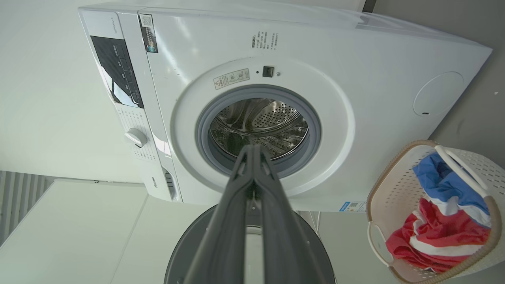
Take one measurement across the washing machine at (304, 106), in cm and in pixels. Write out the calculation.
Physical size ~ 81.3 cm
Opposite edges: (108, 95), (444, 115)
Size in pixels = sqrt((444 - 108)**2 + (115 - 95)**2) = 337 px
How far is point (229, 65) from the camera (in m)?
0.402
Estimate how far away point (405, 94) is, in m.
0.425
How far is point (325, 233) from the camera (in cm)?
116.4
